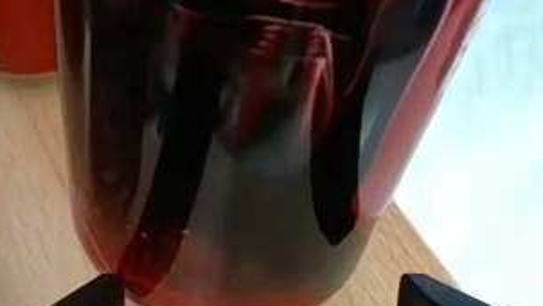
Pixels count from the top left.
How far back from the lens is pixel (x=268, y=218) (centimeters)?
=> 9 cm
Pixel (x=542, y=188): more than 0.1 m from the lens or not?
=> yes
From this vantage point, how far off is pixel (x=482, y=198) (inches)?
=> 13 in
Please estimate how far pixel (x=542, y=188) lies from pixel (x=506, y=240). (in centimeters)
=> 4 cm
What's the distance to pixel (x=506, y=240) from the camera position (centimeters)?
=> 31 cm
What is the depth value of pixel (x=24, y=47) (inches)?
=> 6 in
